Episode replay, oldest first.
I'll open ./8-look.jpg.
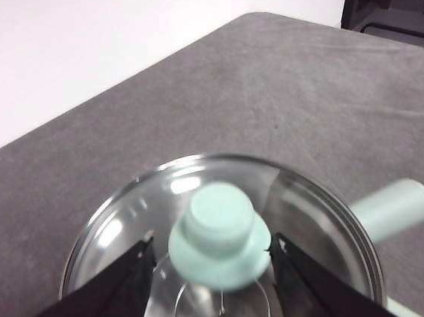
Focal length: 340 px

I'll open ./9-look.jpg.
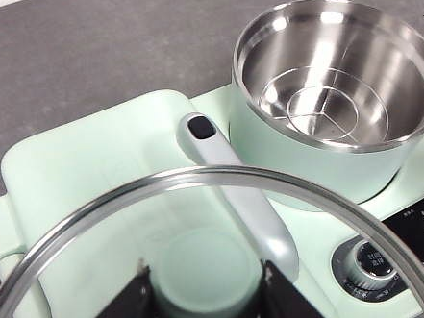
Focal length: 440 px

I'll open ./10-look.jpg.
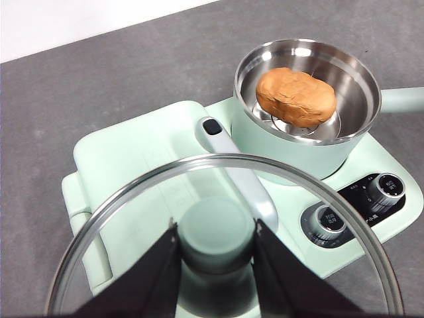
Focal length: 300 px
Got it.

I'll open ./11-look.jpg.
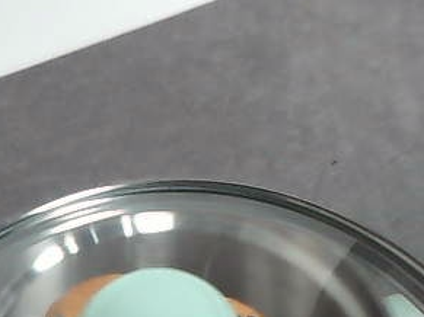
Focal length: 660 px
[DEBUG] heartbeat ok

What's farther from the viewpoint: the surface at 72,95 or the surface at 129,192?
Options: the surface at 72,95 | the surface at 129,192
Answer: the surface at 72,95
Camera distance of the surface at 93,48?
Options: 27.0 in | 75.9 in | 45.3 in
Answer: 27.0 in
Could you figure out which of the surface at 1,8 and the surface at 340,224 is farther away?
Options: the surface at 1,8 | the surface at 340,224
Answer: the surface at 1,8
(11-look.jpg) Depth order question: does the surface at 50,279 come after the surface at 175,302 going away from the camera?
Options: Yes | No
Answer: Yes
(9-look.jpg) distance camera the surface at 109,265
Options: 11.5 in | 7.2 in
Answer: 11.5 in
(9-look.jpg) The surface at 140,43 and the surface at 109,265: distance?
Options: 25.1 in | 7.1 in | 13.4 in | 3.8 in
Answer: 13.4 in
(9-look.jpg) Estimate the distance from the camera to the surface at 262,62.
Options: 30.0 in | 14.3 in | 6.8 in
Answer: 14.3 in
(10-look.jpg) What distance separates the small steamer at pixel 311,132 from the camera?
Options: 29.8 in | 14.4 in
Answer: 14.4 in
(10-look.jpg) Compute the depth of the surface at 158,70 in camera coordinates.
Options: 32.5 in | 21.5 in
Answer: 21.5 in
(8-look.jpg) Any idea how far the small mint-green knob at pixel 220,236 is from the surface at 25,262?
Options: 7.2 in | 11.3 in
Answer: 11.3 in
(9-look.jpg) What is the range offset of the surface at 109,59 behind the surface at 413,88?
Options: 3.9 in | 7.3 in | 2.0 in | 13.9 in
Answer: 7.3 in
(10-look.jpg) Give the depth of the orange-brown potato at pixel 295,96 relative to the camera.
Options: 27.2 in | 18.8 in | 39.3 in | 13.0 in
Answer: 13.0 in
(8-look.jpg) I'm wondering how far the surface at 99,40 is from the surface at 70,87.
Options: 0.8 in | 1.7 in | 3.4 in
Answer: 3.4 in
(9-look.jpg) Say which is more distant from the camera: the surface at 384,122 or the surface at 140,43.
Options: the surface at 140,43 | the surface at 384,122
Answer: the surface at 140,43
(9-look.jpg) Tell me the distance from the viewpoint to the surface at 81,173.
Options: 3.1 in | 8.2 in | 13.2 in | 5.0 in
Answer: 13.2 in
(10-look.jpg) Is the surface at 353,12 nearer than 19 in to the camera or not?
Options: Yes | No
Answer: No
